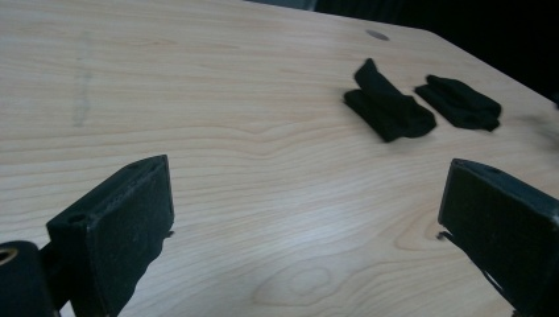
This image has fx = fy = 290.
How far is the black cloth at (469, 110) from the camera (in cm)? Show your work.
True size ≈ 10.2 cm
Opposite edges: (424, 84), (496, 126)
Size in pixels = √((496 - 424)² + (126 - 84)²) = 83 px
Depth = focal length · true size / size in pixels = 290 · 10.2 / 83 = 35.6 cm
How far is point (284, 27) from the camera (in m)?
0.445
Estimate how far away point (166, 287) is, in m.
0.128
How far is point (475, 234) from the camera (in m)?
0.076
